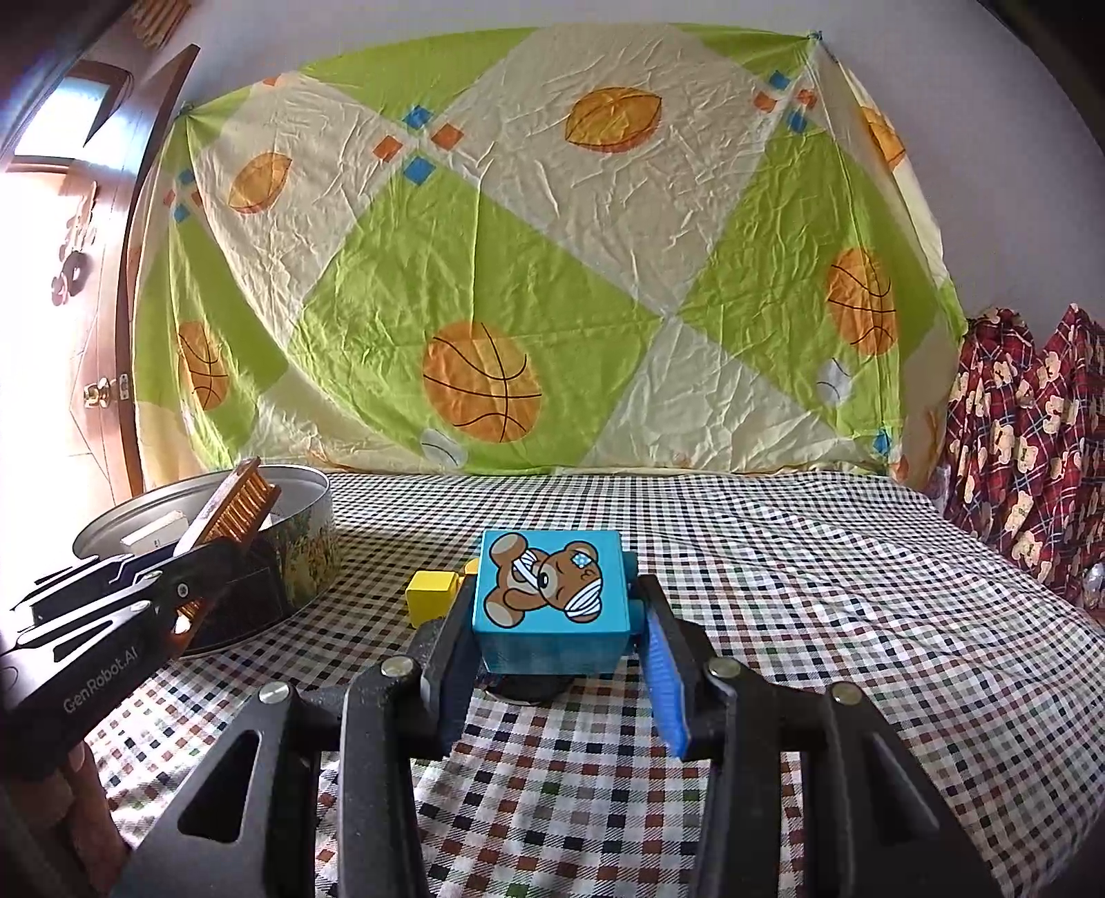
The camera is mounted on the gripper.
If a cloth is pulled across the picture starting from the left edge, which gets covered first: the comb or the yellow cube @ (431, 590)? the comb
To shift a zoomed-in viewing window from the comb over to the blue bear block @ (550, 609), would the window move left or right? right
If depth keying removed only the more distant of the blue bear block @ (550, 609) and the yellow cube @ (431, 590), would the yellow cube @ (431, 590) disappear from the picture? yes
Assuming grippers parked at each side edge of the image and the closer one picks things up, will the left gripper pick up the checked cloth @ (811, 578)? no
